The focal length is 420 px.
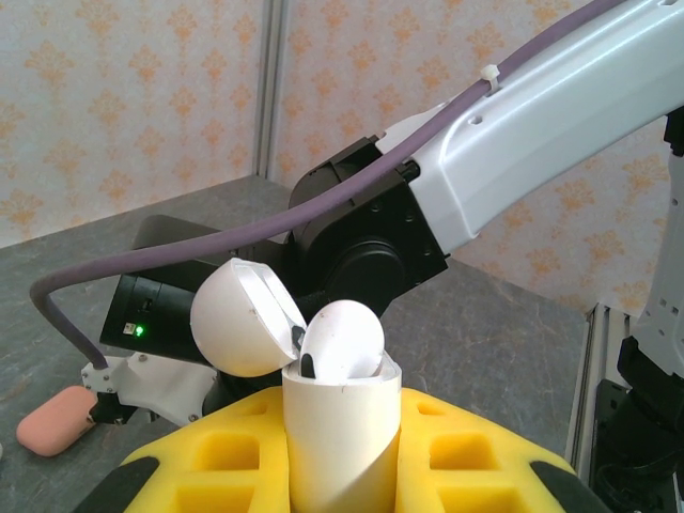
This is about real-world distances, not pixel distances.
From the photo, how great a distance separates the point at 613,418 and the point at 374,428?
0.49m

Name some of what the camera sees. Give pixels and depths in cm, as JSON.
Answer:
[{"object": "white charging case", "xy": [339, 428], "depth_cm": 6.5}]

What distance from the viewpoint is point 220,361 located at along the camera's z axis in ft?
0.23

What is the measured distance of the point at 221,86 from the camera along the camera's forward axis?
2.629ft

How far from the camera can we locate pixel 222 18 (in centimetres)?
74.5

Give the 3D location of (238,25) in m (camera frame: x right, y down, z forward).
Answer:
(-0.183, -0.434, 0.779)

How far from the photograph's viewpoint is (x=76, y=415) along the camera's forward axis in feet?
1.14

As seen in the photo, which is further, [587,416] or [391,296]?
[587,416]

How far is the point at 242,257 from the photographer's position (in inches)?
8.48

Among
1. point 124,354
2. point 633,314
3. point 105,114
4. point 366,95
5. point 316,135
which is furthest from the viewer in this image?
point 316,135

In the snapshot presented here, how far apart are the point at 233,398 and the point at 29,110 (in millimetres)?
537

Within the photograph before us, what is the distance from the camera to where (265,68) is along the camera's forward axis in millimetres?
858

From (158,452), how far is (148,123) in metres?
0.75

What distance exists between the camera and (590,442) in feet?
1.45

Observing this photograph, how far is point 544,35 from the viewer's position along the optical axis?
0.647 feet

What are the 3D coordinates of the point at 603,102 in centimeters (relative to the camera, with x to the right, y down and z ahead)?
(12.1, -7.0, 18.8)

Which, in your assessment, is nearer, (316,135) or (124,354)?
(124,354)

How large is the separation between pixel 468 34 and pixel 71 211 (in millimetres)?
682
